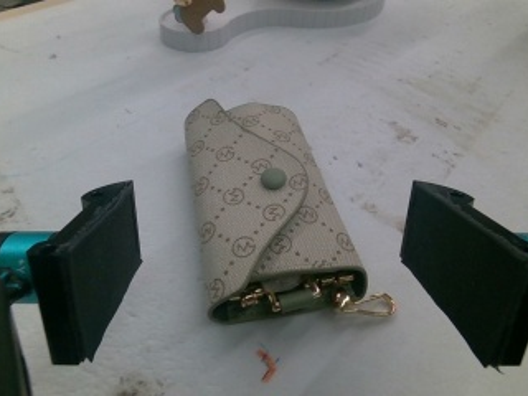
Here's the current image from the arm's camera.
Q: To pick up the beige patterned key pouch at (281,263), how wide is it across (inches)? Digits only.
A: 2.2
